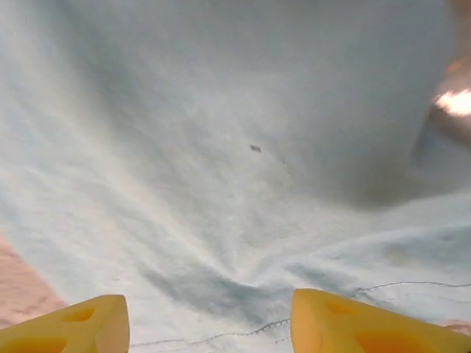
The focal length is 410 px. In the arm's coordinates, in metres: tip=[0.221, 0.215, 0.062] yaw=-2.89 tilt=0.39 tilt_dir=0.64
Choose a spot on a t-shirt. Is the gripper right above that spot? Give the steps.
T-shirt: pixel (214, 94)
Where the gripper would land: (267, 174)
Gap right in the image ≈ -0.018 m
Gap up in the image ≈ 0.026 m
Image right, in the arm's axes = (cos(yaw), sin(yaw)) = (cos(-2.89), sin(-2.89)) = (-0.969, -0.249)
Image up, in the arm's axes = (-sin(yaw), cos(yaw)) = (0.249, -0.969)
Move = gap right × image right + gap up × image up = -0.018 × (-0.969, -0.249) + 0.026 × (0.249, -0.969) = (0.024, -0.021) m
Target = tip + move = (0.221, 0.215) + (0.024, -0.021) = (0.245, 0.194) m
Distance to move = √(0.024² + (-0.021)²) = 0.032 m
Lined up (within 0.02 m)? 0.032 ≥ 0.02, so no
